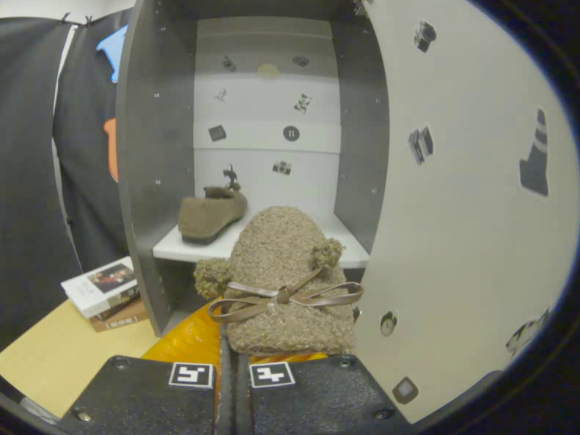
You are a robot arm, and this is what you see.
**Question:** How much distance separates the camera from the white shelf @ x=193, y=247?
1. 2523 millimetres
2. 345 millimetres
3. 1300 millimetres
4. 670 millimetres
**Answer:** 2

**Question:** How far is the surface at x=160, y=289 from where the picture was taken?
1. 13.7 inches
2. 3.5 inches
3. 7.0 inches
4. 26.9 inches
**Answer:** 1

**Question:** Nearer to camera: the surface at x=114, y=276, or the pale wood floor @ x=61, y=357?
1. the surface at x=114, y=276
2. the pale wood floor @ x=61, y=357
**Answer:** 2

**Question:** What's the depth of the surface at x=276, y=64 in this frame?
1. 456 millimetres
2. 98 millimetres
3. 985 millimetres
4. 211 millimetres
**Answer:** 1

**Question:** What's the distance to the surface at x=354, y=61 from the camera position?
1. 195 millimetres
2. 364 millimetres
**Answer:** 2

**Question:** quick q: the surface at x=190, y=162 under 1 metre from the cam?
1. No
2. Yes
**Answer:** 2

